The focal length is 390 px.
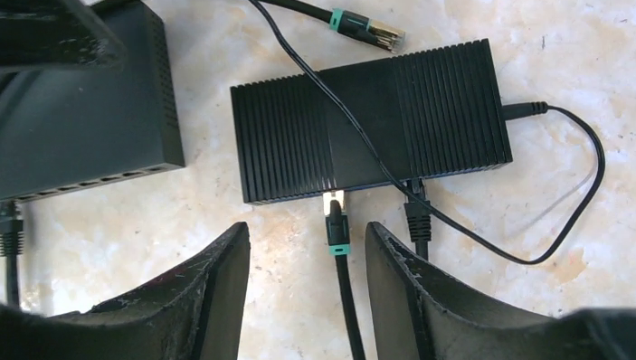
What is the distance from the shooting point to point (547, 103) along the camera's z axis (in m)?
0.218

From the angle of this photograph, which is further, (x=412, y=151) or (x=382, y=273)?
(x=412, y=151)

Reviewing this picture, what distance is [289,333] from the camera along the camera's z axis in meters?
0.227

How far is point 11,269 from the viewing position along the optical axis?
0.788ft

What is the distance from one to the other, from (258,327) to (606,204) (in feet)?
0.674

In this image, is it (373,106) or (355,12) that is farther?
(355,12)

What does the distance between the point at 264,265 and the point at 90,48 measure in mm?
142

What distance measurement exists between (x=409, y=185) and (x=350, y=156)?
0.115 feet

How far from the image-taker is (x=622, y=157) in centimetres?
21.0

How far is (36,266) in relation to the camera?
0.826 ft

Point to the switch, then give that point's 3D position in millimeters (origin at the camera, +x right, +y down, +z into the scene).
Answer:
(369,127), at (27, -27, 204)

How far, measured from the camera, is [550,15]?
22.1 cm

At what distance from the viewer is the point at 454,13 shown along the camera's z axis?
22.9 centimetres

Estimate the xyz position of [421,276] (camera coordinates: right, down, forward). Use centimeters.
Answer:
(2.5, 2.3, 9.4)

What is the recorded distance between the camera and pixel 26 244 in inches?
10.00

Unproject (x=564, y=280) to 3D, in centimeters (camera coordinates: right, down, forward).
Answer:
(13.3, 5.4, 20.9)

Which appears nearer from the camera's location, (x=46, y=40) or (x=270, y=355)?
(x=46, y=40)

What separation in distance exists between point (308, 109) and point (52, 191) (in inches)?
6.54
